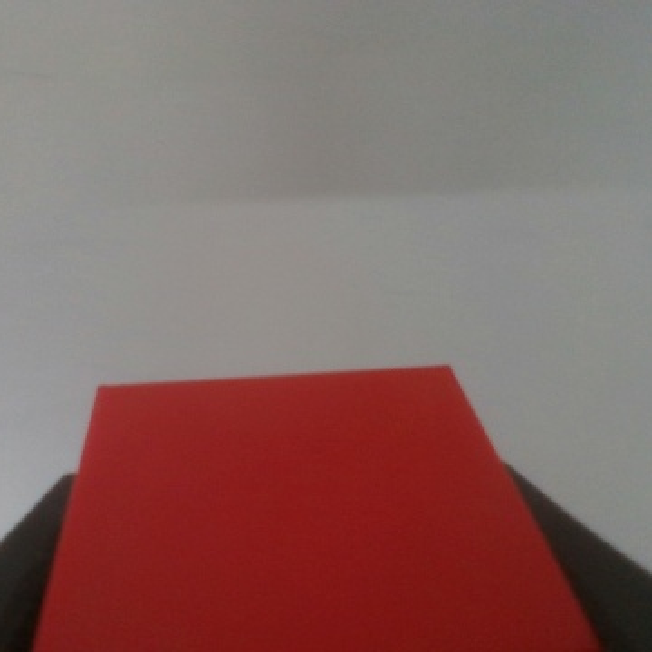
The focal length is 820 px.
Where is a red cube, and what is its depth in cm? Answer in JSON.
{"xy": [305, 517], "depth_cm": 8.7}
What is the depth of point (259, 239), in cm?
17.2
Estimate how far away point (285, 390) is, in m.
0.112
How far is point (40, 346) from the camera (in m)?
0.177
